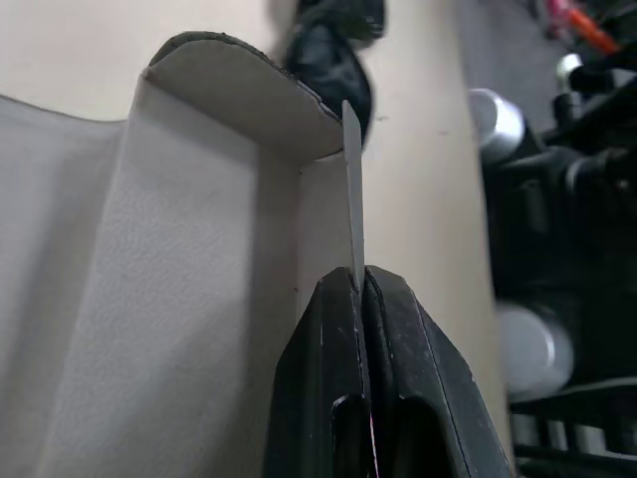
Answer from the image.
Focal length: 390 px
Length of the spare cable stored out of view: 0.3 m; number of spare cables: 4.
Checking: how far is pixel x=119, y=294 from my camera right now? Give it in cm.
9.0
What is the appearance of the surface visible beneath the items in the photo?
The items rest on a smooth, pale cream-coloured surface.
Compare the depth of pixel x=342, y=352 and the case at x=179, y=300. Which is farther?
case at x=179, y=300
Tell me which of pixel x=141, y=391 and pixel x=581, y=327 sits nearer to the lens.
pixel x=141, y=391
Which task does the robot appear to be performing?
Folding or closing a cardboard box
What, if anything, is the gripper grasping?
A thin grey cardboard flap
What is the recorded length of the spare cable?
The recorded length of the spare cable is 0.3 m.
